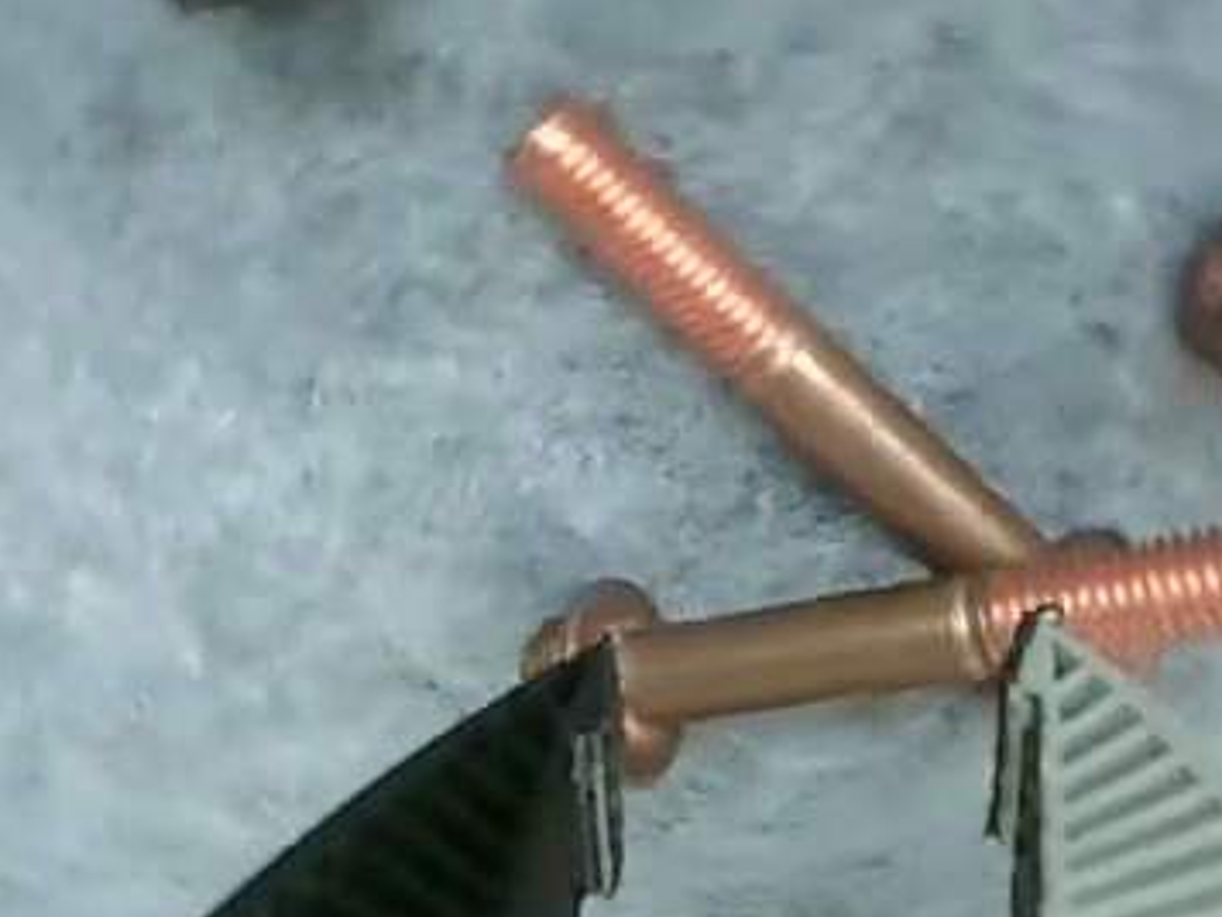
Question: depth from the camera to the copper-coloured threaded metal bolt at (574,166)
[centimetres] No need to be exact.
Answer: 14 centimetres.

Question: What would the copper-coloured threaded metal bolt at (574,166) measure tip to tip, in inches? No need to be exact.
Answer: 2 inches.

